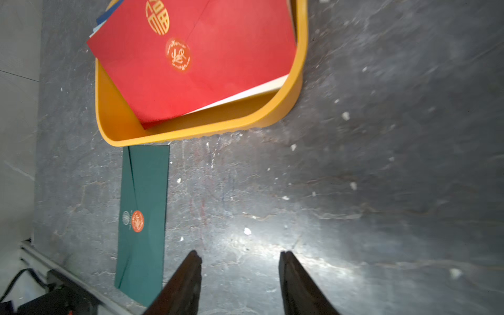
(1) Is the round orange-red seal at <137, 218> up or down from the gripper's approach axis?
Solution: down
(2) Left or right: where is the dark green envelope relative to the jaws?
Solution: left
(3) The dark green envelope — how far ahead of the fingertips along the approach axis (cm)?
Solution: 17.6 cm
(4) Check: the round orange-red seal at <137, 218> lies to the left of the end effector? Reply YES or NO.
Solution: YES
